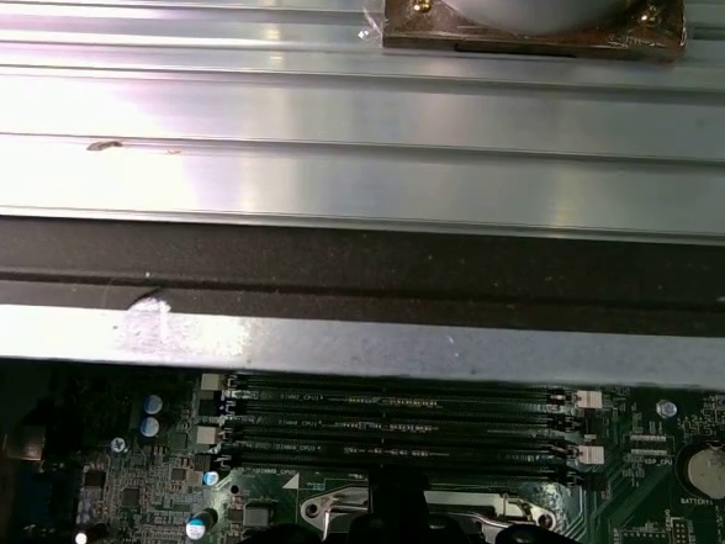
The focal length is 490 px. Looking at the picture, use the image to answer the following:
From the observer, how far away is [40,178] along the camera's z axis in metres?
0.251

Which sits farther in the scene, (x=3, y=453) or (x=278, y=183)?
(x=278, y=183)

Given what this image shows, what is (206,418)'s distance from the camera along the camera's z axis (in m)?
0.199

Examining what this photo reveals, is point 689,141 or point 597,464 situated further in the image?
point 689,141

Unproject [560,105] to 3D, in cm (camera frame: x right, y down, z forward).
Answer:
(10.4, -8.7, 25.7)

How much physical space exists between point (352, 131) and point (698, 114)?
7.13 inches

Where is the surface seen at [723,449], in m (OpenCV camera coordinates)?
(0.147, 0.072, 0.195)

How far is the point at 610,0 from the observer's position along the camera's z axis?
24.2cm

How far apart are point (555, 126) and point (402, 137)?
0.262 ft

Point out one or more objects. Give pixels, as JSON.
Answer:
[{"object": "case wall", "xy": [361, 346]}]

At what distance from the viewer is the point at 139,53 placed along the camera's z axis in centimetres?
26.5

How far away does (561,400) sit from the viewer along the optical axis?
194 millimetres

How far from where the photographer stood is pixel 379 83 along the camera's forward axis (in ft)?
0.855

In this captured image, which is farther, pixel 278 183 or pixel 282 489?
pixel 278 183

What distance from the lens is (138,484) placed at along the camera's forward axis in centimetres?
19.7

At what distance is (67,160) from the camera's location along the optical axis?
0.831ft

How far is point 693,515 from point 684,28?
0.774 ft

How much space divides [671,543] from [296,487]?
15.3 centimetres
